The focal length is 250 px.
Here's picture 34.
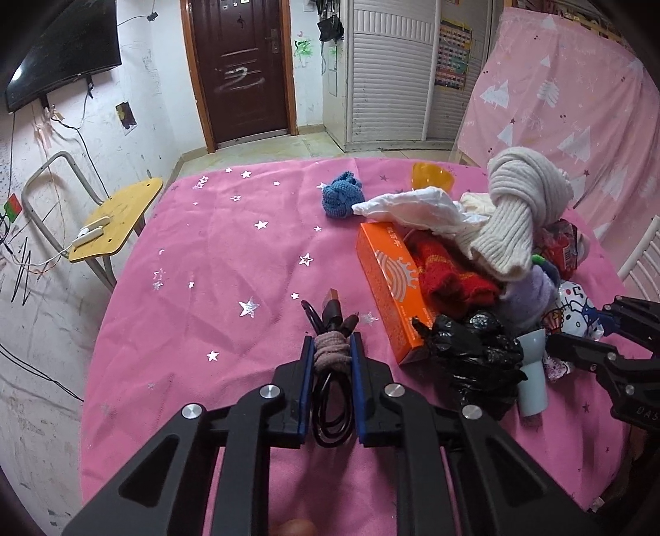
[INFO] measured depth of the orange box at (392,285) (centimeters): 13.3
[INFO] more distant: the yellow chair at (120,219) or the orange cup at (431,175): yellow chair
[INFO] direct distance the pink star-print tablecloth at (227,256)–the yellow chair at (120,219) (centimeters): 71.8
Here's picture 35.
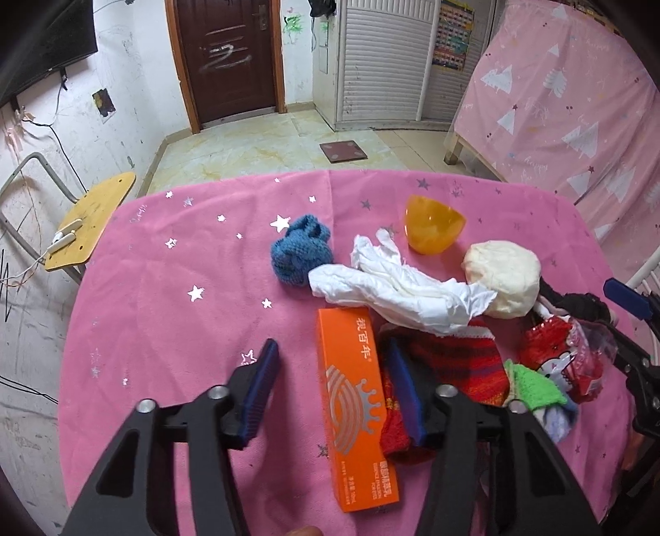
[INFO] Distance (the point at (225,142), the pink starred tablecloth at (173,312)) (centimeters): 205.8
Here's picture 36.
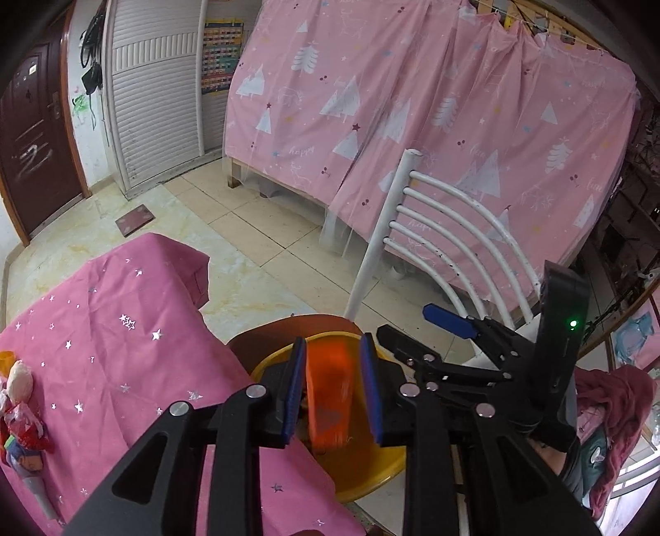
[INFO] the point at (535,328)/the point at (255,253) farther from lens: point at (255,253)
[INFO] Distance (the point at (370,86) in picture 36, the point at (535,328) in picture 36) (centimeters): 111.1
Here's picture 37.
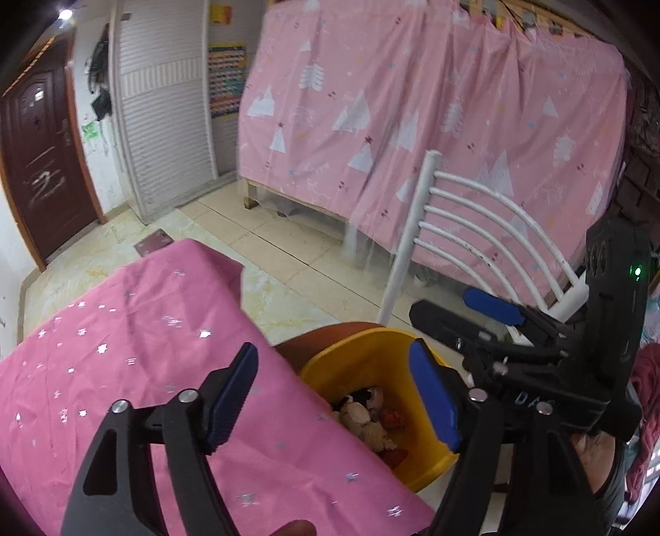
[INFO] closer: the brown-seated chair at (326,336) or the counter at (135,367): counter
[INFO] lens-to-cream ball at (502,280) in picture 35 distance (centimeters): 11.5
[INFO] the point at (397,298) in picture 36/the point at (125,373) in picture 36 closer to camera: point at (125,373) in picture 36
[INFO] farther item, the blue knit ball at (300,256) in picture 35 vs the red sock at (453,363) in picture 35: blue knit ball
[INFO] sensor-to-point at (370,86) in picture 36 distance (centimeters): 86.3
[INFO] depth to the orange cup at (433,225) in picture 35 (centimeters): 14.3
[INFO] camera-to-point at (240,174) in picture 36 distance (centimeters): 160.5
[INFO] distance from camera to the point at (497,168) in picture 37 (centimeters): 82.2
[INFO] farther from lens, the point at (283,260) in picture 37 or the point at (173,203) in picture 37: point at (173,203) in picture 37
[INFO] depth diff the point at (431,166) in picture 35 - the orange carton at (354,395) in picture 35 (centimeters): 143.3
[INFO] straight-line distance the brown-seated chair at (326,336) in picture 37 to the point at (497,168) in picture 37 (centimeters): 96.1
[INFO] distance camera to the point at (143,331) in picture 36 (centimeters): 19.9
